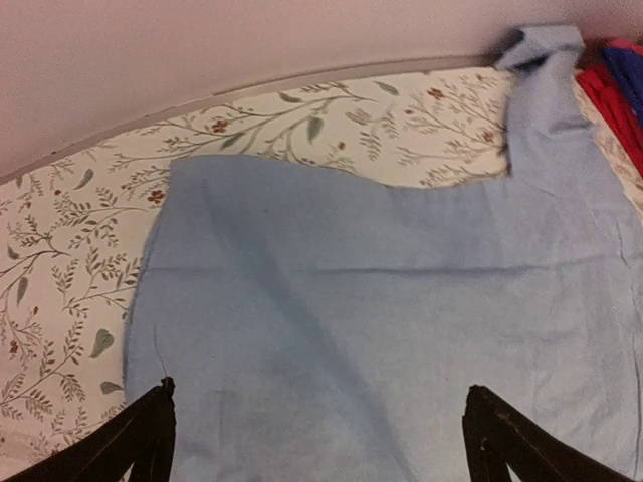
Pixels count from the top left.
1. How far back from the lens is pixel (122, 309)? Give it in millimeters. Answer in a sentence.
Pixel (122, 309) has a depth from the camera of 256 mm.
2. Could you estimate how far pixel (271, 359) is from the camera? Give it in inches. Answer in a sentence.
Looking through the camera, pixel (271, 359) is about 10.0 in away.
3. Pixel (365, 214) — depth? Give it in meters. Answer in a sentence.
The camera sees pixel (365, 214) at a depth of 0.294 m.
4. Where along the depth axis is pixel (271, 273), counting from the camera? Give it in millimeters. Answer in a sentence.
The range from the camera to pixel (271, 273) is 275 mm.
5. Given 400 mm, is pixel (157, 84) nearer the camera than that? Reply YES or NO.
YES.
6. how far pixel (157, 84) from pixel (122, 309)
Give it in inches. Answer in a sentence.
The direct distance between pixel (157, 84) and pixel (122, 309) works out to 8.7 in.
